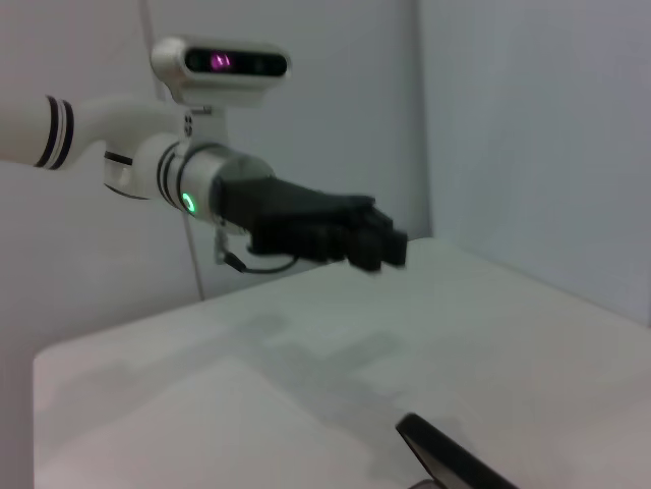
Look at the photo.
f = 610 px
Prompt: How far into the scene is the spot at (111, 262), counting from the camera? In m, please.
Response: 0.848

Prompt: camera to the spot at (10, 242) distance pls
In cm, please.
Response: 78.4

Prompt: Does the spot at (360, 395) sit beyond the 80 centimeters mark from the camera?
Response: no

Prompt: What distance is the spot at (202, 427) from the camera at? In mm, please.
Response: 559

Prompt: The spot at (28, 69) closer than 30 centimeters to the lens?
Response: no

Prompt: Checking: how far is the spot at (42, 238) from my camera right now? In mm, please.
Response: 799

